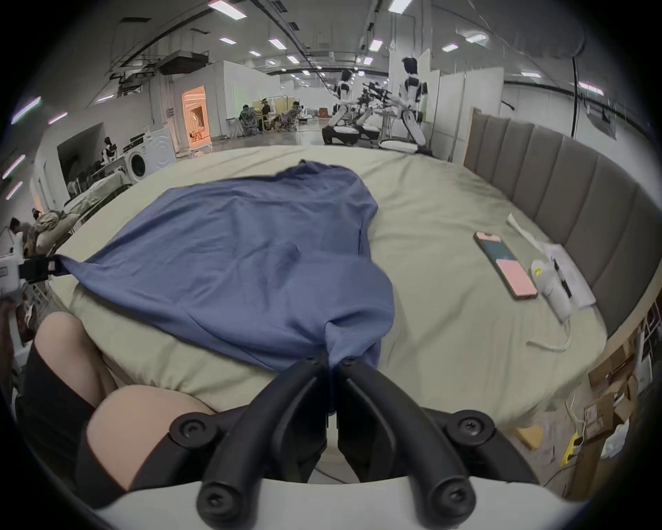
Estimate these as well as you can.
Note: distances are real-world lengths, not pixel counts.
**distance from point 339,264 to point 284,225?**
Somewhere around 12.9 cm.

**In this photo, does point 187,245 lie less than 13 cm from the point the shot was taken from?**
No.

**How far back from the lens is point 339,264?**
21.4 cm from the camera.

